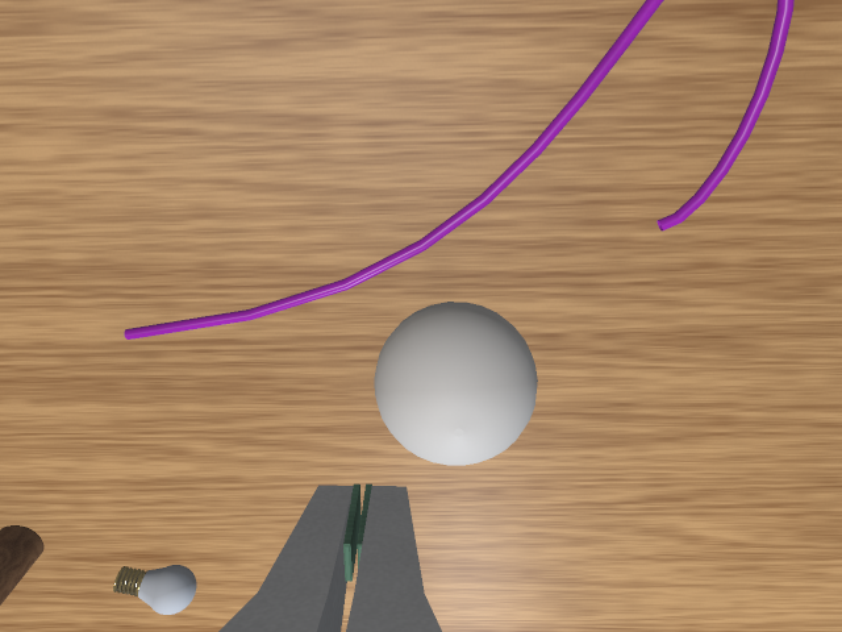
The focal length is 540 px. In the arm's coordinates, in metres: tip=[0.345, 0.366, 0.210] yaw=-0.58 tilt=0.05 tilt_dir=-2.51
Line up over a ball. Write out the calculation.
Ball: at (455, 383)
Spot straight below the gripper: (397, 282)
Gap right in the picture ≈ 0.020 m
Gap up in the picture ≈ -0.011 m
Picture right, in the arm's axes = (cos(yaw), sin(yaw)) = (cos(-0.58), sin(-0.58)) = (0.836, -0.548)
Picture up, in the arm's axes = (-sin(yaw), cos(yaw)) = (0.548, 0.836)
Move = gap right × picture right + gap up × picture up = 0.020 × (0.836, -0.548) + (-0.011) × (0.548, 0.836) = (0.011, -0.020) m
New position = tip + move = (0.345, 0.366) + (0.011, -0.020) = (0.356, 0.346) m
Length of the move = √(0.011² + (-0.020)²) = 0.023 m
Lined up before moving (within 0.02 m)? 0.023 ≥ 0.02, so no
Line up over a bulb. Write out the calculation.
Bulb: at (158, 587)
Spot straight below the gripper: (397, 282)
Gap right in the picture ≈ -0.112 m
Gap up in the picture ≈ -0.150 m
Picture right, in the arm's axes = (cos(yaw), sin(yaw)) = (cos(-0.58), sin(-0.58)) = (0.836, -0.548)
Picture up, in the arm's axes = (-sin(yaw), cos(yaw)) = (0.548, 0.836)
Move = gap right × picture right + gap up × picture up = -0.112 × (0.836, -0.548) + (-0.150) × (0.548, 0.836) = (-0.176, -0.064) m
New position = tip + move = (0.345, 0.366) + (-0.176, -0.064) = (0.169, 0.302) m
Length of the move = √((-0.176)² + (-0.064)²) = 0.187 m
Lined up before moving (within 0.02 m)? 0.187 ≥ 0.02, so no
